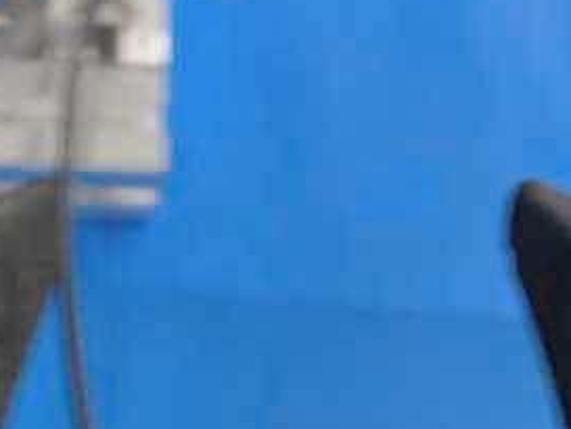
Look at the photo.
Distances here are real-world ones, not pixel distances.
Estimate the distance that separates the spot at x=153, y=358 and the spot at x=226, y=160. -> The spot at x=226, y=160 lies at a distance from the spot at x=153, y=358 of about 6.0 centimetres.
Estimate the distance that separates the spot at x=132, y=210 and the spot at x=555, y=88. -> The spot at x=555, y=88 lies at a distance from the spot at x=132, y=210 of about 13.4 centimetres.
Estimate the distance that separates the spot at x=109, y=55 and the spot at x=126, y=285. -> The spot at x=126, y=285 lies at a distance from the spot at x=109, y=55 of about 5.7 centimetres.
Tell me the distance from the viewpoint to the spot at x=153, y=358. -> From the lens, the spot at x=153, y=358 is about 32.5 centimetres away.
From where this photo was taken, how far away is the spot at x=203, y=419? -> The range from the camera to the spot at x=203, y=419 is 32.1 centimetres.
